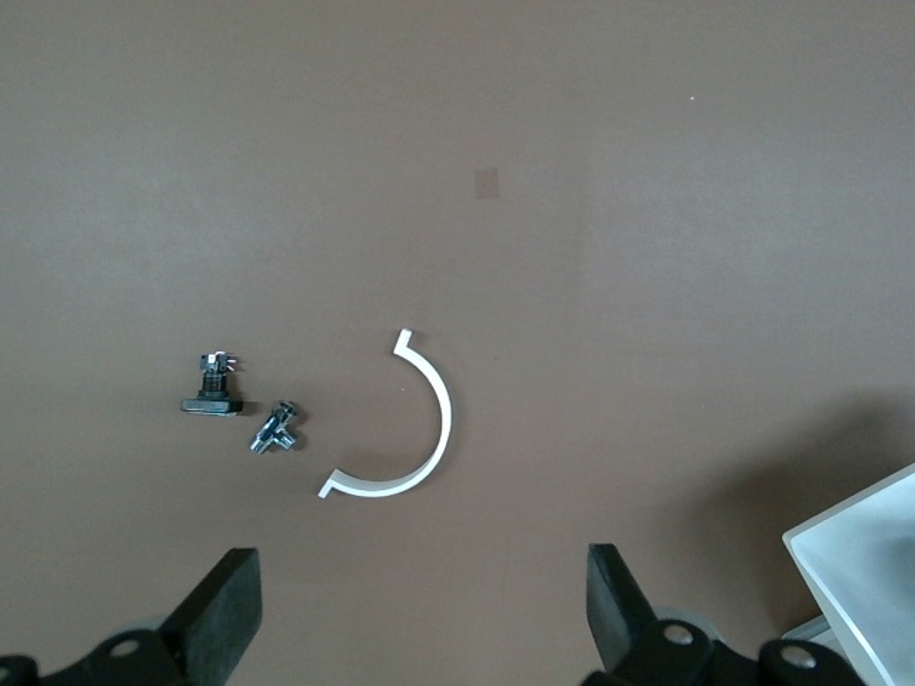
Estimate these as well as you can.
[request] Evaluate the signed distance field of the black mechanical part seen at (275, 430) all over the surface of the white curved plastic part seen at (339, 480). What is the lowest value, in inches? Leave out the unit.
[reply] 1.9
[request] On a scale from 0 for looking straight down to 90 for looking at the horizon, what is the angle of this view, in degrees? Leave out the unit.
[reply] 6
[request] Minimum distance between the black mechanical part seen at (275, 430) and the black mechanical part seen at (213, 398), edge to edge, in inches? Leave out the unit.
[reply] 1.0
